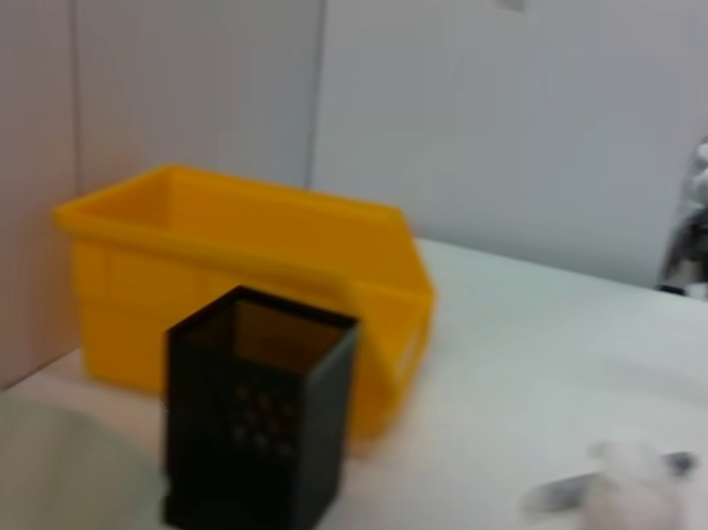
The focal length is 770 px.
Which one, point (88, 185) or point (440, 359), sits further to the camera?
point (440, 359)

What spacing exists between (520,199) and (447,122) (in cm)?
11.6

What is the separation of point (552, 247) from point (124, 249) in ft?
1.742

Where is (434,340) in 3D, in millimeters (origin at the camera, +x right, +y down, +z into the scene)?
(65, 61, 624)

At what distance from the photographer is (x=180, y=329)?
1.178ft

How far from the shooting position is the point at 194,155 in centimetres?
64.0

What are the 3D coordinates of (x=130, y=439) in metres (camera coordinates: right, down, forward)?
(-0.131, 0.102, 0.454)

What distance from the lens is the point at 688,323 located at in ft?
2.353

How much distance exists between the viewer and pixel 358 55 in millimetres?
830

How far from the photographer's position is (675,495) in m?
0.392

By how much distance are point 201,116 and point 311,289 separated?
0.879ft

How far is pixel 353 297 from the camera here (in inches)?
16.36

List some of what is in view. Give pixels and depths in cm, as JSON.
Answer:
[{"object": "trash can", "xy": [240, 279], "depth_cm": 44.0}, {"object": "paper ball", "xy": [632, 511], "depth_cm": 38.4}, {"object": "pen holder", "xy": [258, 422], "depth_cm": 34.7}]

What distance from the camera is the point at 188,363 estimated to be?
35.0cm

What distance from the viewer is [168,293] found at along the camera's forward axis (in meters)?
0.460

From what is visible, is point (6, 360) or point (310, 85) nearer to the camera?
point (6, 360)

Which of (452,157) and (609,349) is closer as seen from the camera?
(609,349)

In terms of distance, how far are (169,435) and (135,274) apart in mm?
127
